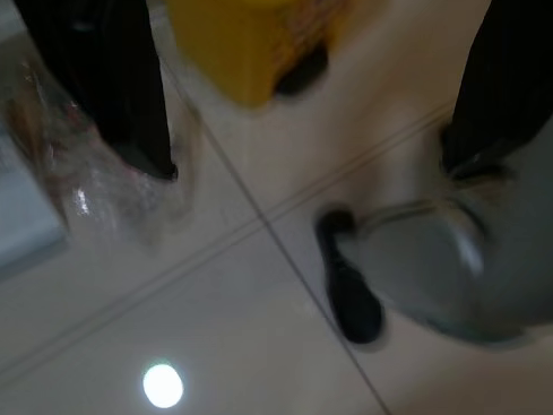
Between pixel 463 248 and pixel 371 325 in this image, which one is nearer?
pixel 463 248

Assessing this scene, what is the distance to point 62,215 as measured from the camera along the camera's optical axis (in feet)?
1.819

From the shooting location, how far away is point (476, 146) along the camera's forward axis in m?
0.099

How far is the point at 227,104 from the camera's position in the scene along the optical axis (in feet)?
2.132

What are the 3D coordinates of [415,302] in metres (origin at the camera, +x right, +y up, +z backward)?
(0.093, -0.064, -0.299)

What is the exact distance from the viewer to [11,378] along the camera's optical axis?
52.9 centimetres

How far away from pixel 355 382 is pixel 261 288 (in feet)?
0.574

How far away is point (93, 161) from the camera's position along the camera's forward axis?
0.559 meters

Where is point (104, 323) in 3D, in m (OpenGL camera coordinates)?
(-0.218, -0.148, -0.554)

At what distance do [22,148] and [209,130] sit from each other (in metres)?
0.238

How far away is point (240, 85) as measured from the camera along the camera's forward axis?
0.586 m

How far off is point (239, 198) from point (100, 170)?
183 millimetres

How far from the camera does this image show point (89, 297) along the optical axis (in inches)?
21.84

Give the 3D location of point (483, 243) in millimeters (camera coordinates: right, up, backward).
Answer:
(110, -19, -239)

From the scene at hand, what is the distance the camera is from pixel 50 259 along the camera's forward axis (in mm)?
545

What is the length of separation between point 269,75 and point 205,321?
32.7cm

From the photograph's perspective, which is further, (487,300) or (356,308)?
(356,308)

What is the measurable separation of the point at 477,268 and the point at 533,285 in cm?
2.8

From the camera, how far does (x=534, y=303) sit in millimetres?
228

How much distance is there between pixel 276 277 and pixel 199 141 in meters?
0.216

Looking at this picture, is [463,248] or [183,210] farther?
[183,210]
